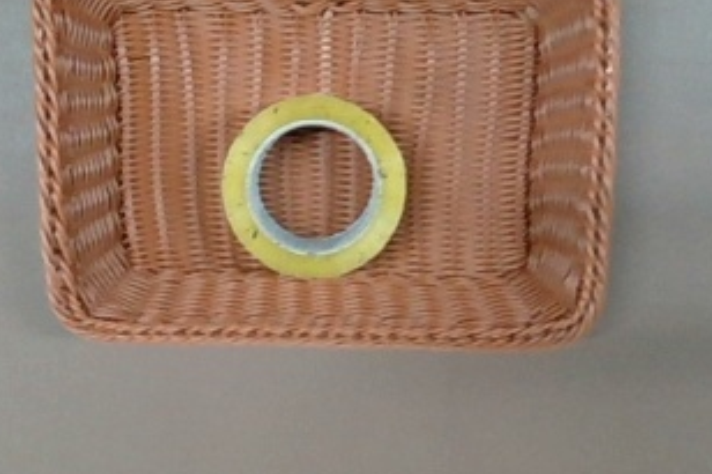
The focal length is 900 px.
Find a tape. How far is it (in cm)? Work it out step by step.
Location: (313, 257)
Edge pixels: (223, 186), (405, 186)
Size in pixels = 405 - 223 = 182 px
Actual size ~ 11.2 cm
Depth = focal length * actual size / size in pixels = 900 * 11.2 / 182 = 55.4 cm
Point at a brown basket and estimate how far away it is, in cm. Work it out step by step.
Location: (479, 42)
Edge pixels: (39, 131), (612, 144)
Size in pixels = sqrt((612 - 39)**2 + (144 - 131)**2) = 573 px
Actual size ~ 34.2 cm
Depth = focal length * actual size / size in pixels = 900 * 34.2 / 573 = 53.7 cm
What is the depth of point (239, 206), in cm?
55.1
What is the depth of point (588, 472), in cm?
63.4
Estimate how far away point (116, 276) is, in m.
0.593
